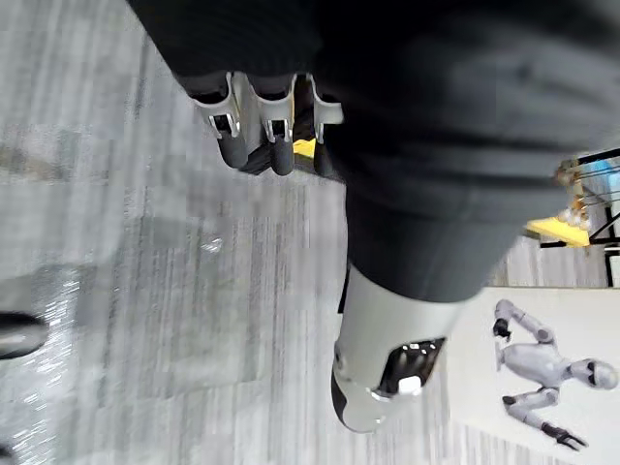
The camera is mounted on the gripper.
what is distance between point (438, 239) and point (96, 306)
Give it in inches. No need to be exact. About 25in.
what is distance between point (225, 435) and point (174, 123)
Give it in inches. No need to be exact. About 26in.
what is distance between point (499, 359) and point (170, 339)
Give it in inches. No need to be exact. About 38in.
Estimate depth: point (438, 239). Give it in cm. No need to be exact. About 7cm.
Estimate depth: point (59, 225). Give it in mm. About 494mm.
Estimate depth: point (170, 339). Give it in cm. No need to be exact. About 57cm.
